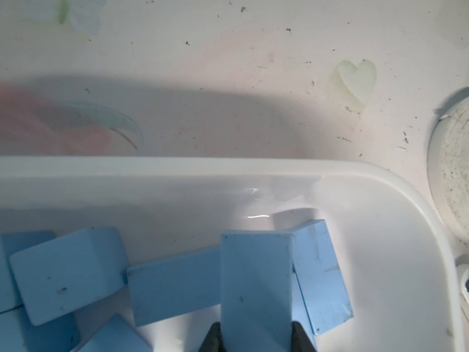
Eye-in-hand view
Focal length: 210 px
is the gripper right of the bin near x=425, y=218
nope

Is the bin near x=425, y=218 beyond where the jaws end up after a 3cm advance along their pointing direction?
nope

